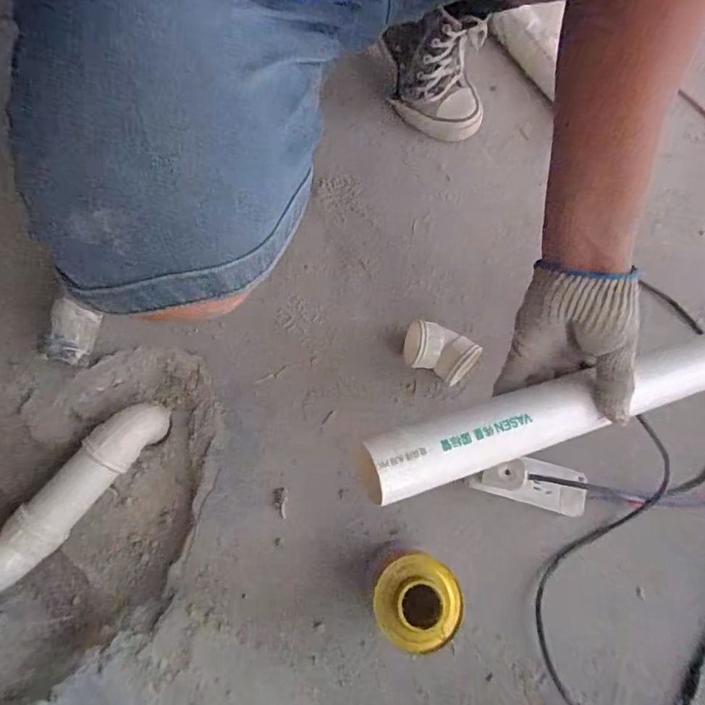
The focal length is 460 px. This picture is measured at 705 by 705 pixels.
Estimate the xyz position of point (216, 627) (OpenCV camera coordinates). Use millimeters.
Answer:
(-138, 279, 468)

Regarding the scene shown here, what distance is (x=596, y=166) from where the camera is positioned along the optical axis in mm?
318

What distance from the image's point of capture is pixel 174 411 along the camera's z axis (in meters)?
0.557

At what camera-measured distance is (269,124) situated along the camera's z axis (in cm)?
21.3

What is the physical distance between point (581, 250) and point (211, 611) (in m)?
0.480

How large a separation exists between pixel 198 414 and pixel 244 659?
260 millimetres

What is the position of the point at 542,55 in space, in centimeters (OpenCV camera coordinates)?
(25.8, -40.4, 62.7)

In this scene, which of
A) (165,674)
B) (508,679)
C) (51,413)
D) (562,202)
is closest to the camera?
(562,202)

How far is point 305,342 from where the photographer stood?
22.33 inches

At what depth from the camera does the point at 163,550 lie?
51.5 cm

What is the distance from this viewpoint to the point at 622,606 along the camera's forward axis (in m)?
0.500

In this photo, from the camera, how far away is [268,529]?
20.03 inches

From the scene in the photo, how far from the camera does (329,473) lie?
53.0cm

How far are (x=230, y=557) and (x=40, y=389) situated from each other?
0.293m

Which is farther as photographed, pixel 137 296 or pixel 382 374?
pixel 382 374

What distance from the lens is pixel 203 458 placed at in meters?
0.536

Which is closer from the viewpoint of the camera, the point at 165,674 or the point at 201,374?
the point at 165,674

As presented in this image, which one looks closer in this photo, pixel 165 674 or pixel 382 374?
pixel 165 674

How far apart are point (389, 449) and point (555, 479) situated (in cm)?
28.7

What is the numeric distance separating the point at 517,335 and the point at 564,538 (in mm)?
274

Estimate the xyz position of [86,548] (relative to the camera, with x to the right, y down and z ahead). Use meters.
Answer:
(-0.293, 0.216, 0.508)

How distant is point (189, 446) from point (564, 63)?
0.515 metres

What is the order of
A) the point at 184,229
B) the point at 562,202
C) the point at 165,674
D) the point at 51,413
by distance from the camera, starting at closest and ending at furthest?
the point at 184,229 < the point at 562,202 < the point at 165,674 < the point at 51,413
